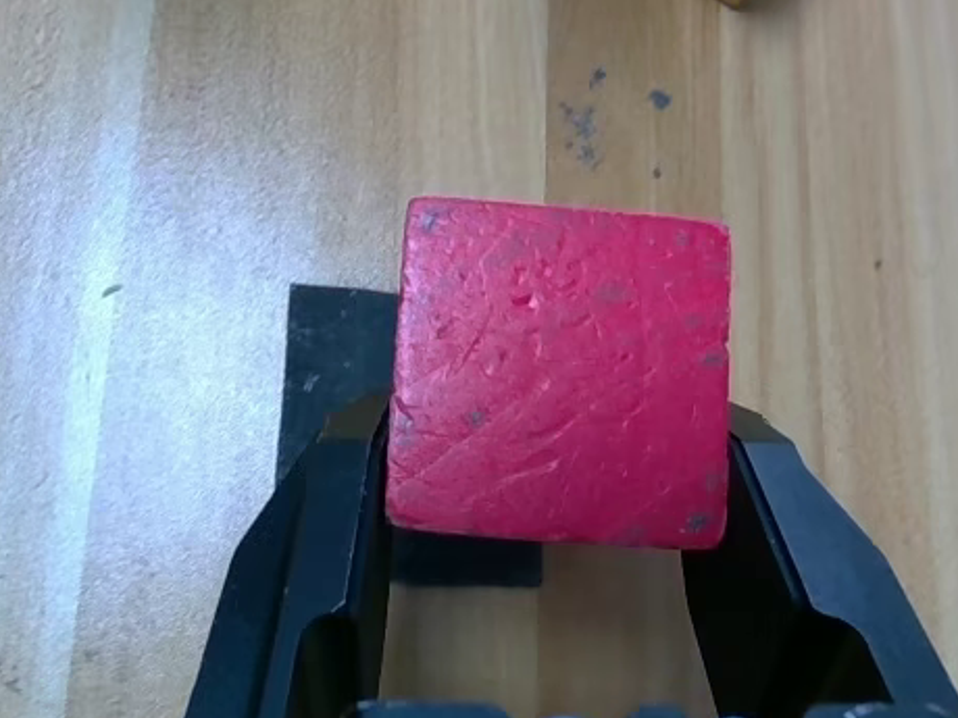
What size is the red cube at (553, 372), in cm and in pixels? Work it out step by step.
Physical span ≈ 4.1 cm
Edges: (394, 364), (729, 382)
Span in the image = √((729 - 394)² + (382 - 364)²) = 335 px
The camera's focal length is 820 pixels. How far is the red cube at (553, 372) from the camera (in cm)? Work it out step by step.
Distance = focal length × physical span / span in the image = 820 × 4.1 / 335 = 10.0 cm
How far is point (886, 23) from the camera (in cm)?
19.0
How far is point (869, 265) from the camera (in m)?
0.17
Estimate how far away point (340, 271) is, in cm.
15.7
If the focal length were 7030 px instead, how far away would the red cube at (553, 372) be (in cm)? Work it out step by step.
Distance = focal length × physical span / span in the image = 7030 × 4.1 / 335 = 86.0 cm
